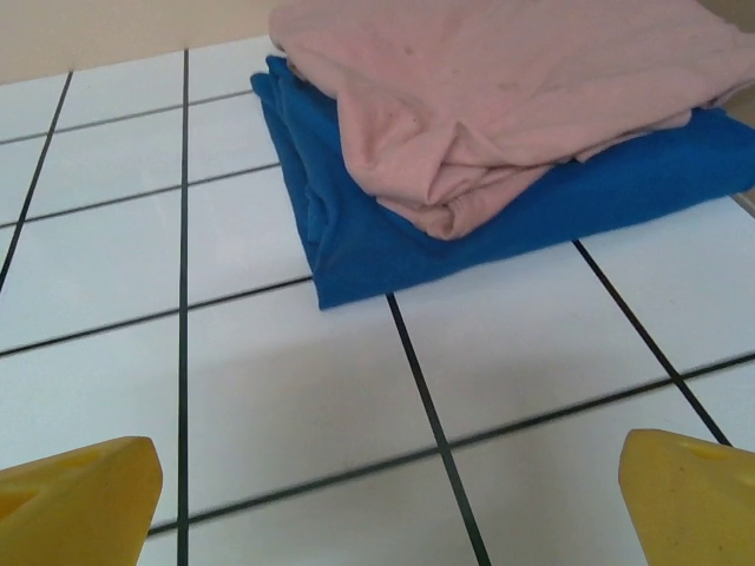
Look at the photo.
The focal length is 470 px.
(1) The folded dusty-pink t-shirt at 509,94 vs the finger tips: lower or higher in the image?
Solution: higher
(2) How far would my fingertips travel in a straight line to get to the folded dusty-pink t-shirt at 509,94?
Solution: 22.7 cm
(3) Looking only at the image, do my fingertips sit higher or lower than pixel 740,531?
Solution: higher
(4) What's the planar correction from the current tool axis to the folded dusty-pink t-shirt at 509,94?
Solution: 7.0 cm right, 5.4 cm up
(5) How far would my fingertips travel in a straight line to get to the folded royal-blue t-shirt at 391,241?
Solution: 14.2 cm
